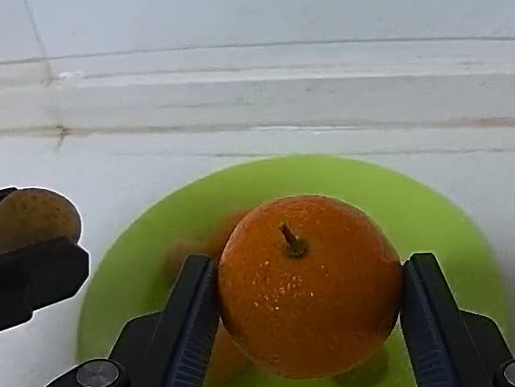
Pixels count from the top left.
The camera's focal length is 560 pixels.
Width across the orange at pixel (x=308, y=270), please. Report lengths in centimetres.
Approximately 4 centimetres.

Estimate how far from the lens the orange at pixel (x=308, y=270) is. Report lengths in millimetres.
Approximately 98 millimetres.

